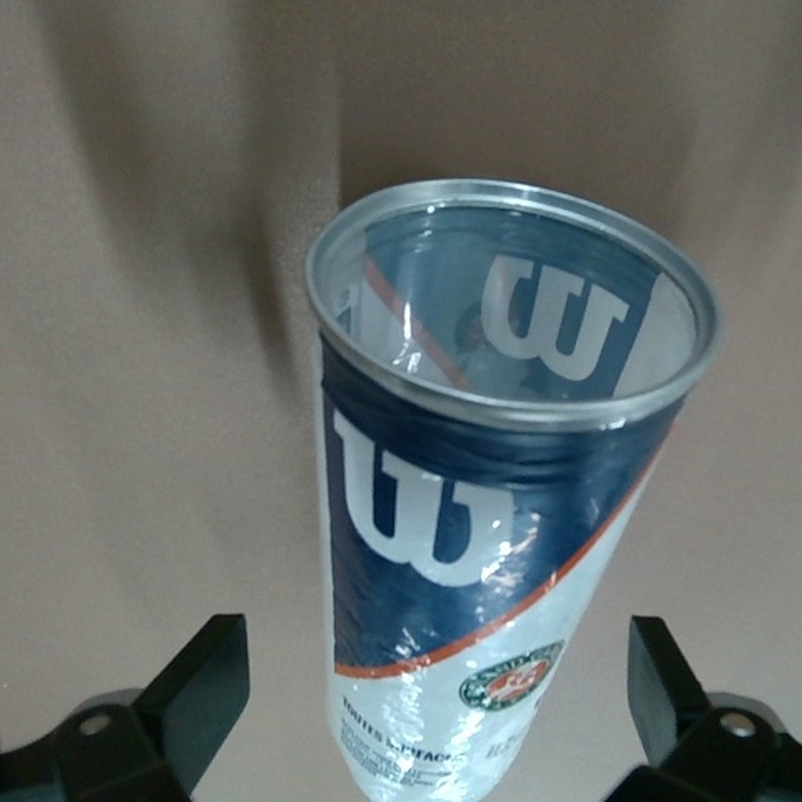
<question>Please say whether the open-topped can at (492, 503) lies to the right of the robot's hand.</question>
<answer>Yes</answer>
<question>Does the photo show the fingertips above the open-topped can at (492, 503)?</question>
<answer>No</answer>
